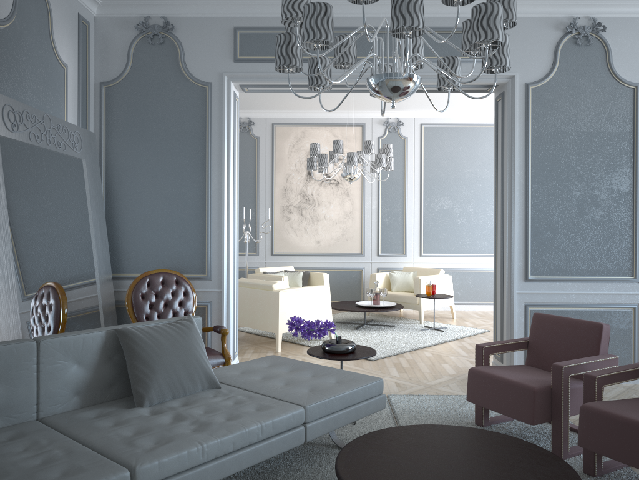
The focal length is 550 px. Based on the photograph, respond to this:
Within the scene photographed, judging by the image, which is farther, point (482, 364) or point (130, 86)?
point (130, 86)

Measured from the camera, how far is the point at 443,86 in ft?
8.64

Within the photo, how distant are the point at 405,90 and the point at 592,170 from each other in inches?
94.0

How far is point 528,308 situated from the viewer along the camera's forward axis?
4.02m

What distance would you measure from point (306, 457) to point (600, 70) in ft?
11.0

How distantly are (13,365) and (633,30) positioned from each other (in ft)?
14.4

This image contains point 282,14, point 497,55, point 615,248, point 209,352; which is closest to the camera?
point 282,14

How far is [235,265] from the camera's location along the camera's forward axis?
4.24 m

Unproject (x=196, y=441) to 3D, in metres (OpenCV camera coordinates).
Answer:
(-0.43, 0.74, 1.94)

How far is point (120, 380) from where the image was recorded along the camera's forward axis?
2443mm

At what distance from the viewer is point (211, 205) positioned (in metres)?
4.05

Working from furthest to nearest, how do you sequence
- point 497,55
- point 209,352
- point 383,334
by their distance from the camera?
point 383,334
point 209,352
point 497,55

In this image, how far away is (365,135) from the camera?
25.2 ft

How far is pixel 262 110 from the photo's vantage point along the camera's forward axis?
7.61 metres

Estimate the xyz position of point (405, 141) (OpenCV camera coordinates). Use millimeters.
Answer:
(1195, -1225, 7651)

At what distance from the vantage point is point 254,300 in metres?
5.29

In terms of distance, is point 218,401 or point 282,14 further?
point 218,401

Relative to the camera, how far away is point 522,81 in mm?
4022

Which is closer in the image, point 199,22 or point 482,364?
point 482,364

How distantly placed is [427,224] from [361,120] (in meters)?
1.70

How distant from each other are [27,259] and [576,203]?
3.59 metres

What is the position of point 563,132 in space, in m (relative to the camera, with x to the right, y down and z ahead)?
(1.77, -0.71, 4.02)

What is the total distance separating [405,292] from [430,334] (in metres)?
1.32
